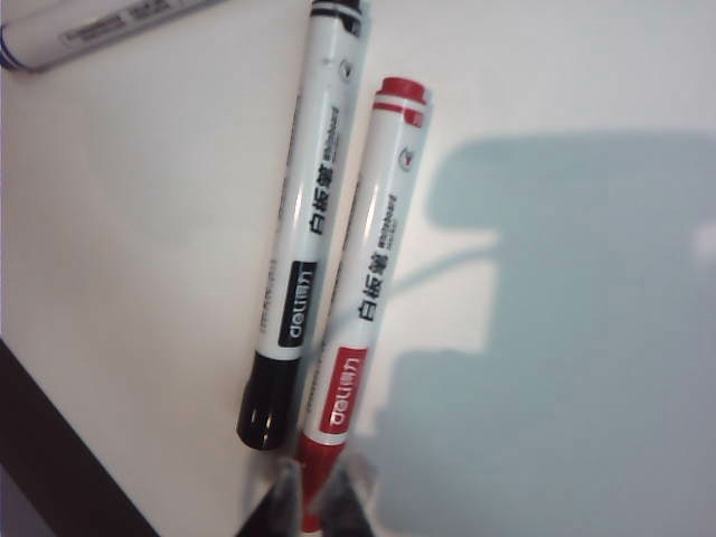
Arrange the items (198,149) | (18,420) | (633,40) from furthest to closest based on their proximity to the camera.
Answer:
1. (18,420)
2. (198,149)
3. (633,40)

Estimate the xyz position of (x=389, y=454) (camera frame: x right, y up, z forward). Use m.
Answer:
(0.009, -0.063, 0.172)

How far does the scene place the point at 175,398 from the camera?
7.42 inches

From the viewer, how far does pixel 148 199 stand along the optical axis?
7.25 inches

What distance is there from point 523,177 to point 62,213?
16.6cm

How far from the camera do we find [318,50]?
151mm

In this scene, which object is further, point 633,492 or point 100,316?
point 100,316

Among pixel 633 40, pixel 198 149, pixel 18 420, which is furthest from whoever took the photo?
pixel 18 420

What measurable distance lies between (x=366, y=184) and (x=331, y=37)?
4.3 cm

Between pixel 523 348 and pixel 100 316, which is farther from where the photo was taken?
pixel 100 316

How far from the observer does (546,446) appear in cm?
16.1

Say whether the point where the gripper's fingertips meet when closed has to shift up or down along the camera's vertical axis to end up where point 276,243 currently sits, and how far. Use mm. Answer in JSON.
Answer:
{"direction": "up", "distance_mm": 45}

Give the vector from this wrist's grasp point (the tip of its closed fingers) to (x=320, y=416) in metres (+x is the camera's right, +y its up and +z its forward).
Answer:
(-0.005, -0.010, 0.064)

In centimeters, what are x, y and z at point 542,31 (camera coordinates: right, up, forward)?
(5.3, 7.0, 15.1)

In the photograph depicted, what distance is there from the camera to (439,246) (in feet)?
0.535

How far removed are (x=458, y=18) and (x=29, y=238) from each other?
175 millimetres

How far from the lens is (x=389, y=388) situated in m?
0.170

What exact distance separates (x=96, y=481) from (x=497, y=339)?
163 mm

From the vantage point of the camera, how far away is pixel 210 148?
0.177m

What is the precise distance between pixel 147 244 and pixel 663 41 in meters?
0.178

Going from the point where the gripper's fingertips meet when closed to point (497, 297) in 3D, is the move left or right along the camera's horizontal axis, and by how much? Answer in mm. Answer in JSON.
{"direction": "right", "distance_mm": 51}

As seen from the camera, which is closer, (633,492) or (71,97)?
(633,492)

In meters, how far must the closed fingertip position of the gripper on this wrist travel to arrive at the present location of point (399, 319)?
0.077

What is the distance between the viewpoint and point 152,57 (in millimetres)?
179

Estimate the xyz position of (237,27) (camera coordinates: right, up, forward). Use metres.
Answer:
(-0.043, 0.080, 0.172)

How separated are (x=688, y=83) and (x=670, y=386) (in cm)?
8.8

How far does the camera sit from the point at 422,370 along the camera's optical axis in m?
0.167
